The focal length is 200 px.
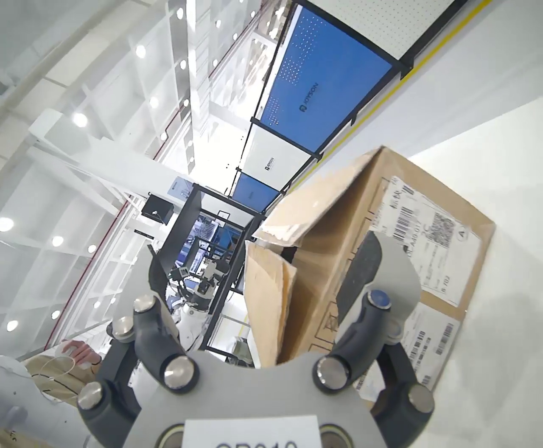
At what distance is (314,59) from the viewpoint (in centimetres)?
192.8

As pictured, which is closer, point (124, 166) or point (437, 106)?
point (437, 106)

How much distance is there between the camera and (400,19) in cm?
145.3

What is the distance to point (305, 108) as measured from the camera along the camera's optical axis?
2.453 metres

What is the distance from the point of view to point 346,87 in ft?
6.844

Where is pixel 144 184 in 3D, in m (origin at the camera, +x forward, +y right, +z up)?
(3.891, -2.268, 0.759)

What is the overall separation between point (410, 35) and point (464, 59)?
672 mm

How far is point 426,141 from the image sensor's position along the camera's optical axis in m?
1.215

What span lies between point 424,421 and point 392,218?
141 millimetres

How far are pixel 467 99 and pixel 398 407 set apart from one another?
1629mm

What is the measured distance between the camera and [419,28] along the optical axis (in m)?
1.460

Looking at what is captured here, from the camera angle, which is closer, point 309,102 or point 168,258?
point 168,258

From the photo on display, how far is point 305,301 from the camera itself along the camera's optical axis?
18.9 cm

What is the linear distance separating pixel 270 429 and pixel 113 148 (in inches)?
200.73

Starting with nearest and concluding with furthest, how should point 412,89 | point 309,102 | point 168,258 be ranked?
1. point 168,258
2. point 412,89
3. point 309,102

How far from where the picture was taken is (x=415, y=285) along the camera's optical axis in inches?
3.08

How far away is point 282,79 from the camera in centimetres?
218.8

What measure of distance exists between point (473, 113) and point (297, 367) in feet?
5.029

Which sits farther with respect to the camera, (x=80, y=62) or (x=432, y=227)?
(x=80, y=62)

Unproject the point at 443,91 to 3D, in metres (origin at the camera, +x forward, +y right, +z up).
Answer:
(1.226, 1.187, 0.882)

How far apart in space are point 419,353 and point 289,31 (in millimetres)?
2471

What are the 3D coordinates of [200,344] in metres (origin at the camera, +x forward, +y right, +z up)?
(0.579, -0.177, -0.337)

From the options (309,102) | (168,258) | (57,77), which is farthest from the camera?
(57,77)
